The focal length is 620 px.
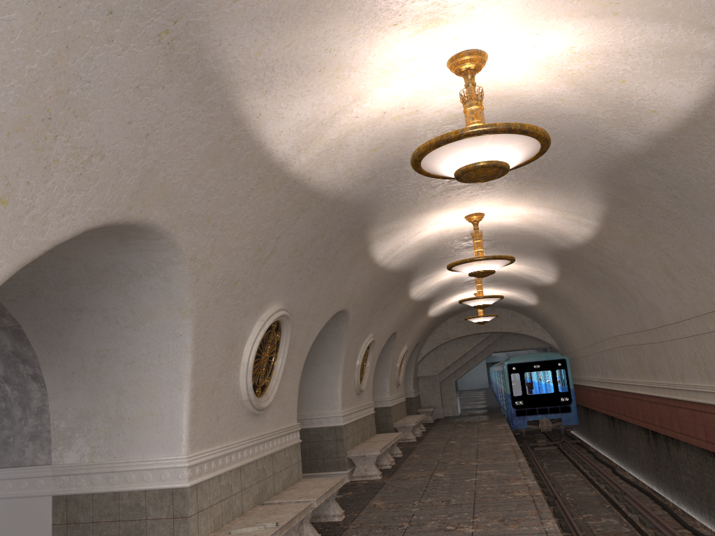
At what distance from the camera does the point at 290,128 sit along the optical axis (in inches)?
183

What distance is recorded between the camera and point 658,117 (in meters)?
5.09

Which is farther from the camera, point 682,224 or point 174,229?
point 682,224

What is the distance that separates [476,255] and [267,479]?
437 cm

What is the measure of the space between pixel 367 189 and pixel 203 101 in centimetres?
314

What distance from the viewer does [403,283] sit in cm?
1225

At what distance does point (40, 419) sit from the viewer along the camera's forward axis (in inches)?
219

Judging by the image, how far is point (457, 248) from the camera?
11563 millimetres

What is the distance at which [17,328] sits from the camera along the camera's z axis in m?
5.36

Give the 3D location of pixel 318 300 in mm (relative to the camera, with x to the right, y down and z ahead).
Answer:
(-528, 434, 8284)

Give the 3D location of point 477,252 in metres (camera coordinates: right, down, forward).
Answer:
(1.77, -0.22, 9.17)

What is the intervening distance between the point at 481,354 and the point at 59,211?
23.4 m

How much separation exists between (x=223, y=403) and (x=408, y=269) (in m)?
6.02

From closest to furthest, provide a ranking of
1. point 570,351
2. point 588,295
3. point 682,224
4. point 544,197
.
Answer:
point 682,224, point 544,197, point 588,295, point 570,351

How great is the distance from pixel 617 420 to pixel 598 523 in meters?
4.98

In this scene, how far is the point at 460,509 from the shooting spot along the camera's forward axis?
7.91 metres

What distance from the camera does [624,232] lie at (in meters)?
8.18

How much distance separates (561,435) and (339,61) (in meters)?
19.8

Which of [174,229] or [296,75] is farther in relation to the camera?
[174,229]

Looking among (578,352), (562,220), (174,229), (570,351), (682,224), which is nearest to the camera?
(174,229)

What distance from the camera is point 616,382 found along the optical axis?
14.4m

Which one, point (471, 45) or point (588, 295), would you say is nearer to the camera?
point (471, 45)

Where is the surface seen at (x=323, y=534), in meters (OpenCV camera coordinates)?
(-0.40, 3.11, 7.24)
